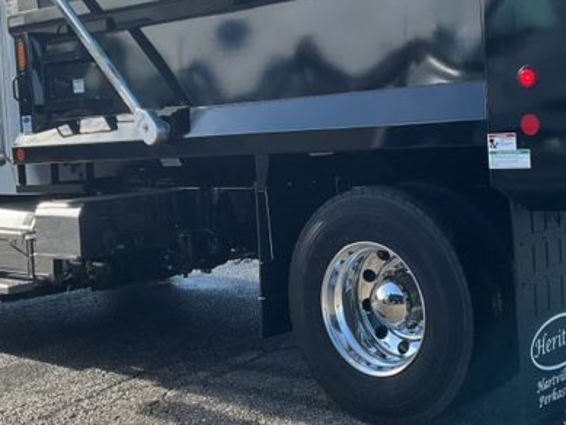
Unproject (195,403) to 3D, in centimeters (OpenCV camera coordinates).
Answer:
(-46, 103, 510)

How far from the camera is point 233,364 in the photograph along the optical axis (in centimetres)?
584

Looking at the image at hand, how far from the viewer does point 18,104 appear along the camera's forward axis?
656cm

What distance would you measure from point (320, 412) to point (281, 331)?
53 cm

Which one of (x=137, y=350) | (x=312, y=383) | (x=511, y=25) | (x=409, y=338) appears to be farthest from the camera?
(x=137, y=350)

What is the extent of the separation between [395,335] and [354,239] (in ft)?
1.70

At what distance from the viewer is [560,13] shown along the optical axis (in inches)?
136

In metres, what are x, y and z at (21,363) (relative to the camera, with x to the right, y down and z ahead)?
(-1.71, 0.98, 6.30)

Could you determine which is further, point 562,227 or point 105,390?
point 105,390

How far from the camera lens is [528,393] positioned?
390cm

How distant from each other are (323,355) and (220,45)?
177 centimetres

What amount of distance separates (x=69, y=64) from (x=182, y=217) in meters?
1.25

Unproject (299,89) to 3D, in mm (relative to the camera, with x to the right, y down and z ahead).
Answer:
(83, -630, 4678)

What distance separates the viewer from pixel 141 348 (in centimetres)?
647

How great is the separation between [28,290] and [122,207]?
3.08 feet

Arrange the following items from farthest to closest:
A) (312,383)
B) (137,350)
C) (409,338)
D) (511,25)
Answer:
(137,350) > (312,383) > (409,338) > (511,25)

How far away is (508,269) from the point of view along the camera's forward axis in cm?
415

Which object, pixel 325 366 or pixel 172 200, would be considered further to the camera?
pixel 172 200

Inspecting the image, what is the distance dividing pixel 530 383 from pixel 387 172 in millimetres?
1283

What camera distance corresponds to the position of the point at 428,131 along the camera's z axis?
13.4 ft

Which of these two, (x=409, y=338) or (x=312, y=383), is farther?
(x=312, y=383)

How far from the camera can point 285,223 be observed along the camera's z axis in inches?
197

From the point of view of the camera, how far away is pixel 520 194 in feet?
12.2
